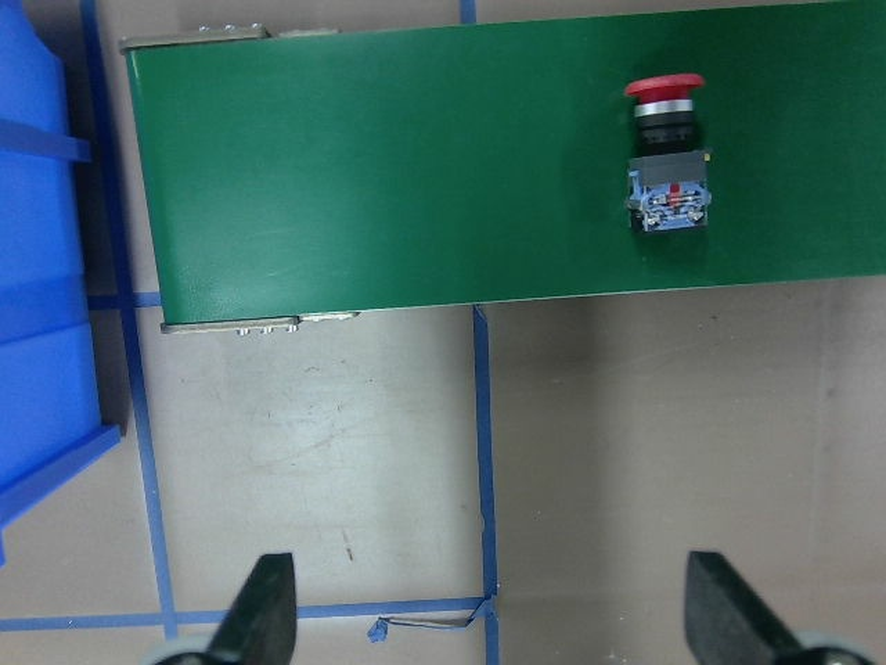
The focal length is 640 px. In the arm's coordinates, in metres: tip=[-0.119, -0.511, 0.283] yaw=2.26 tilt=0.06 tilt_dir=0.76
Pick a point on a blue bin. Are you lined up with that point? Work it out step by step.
Blue bin: pixel (53, 432)
Going straight down, the gripper lands at: (463, 351)
Offset right in the picture: about -0.246 m
Offset up in the picture: about -0.036 m
Picture right, in the arm's axes = (cos(yaw), sin(yaw)) = (cos(2.26), sin(2.26)) = (-0.636, 0.772)
Picture up, in the arm's axes = (-sin(yaw), cos(yaw)) = (-0.772, -0.636)
Move = offset right * picture right + offset up * picture up = -0.246 * (-0.636, 0.772) + (-0.036) * (-0.772, -0.636) = (0.184, -0.167) m
Goal = tip + move = (-0.119, -0.511) + (0.184, -0.167) = (0.065, -0.678) m
Distance to move = sqrt(0.184^2 + (-0.167)^2) = 0.248 m
Lined up (within 0.02 m)? 0.248 >= 0.02, so no
